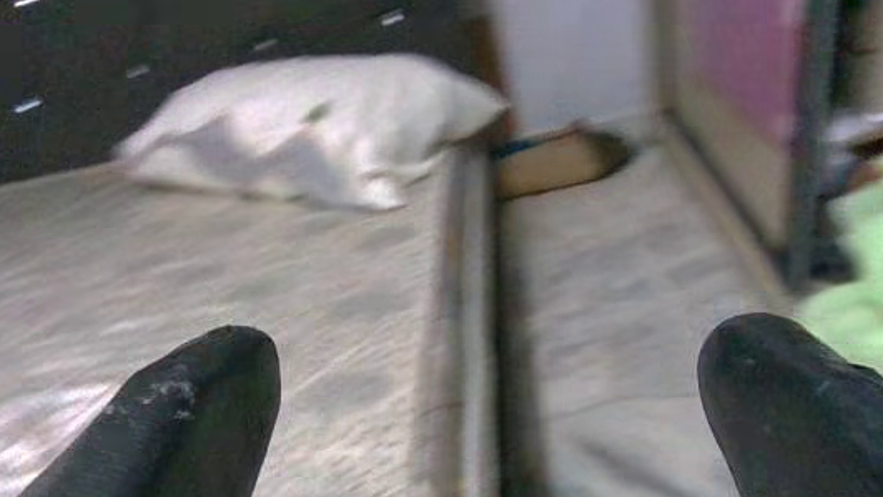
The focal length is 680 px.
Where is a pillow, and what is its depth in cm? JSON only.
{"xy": [335, 130], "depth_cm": 96.5}
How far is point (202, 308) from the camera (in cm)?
83.5
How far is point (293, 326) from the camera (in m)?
0.751
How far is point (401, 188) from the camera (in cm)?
98.8
